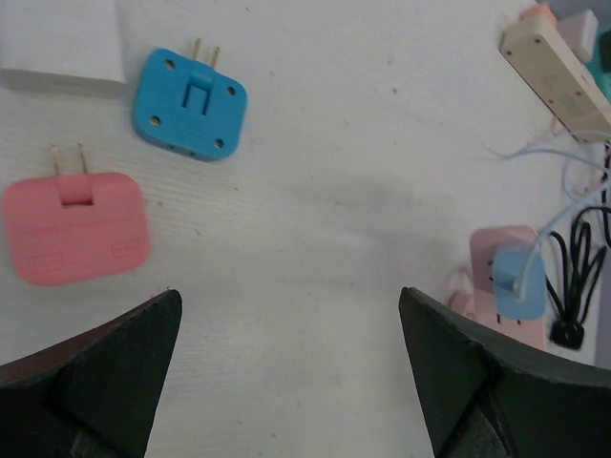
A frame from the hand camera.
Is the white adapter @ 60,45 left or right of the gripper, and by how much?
left: 11.2cm
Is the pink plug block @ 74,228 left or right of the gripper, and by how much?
left: 11.6cm
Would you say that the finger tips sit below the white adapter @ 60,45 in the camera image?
yes
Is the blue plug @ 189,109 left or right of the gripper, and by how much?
left: 6.5cm
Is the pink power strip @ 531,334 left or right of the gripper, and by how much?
right: 14.9cm
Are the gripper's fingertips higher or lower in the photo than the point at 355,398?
higher
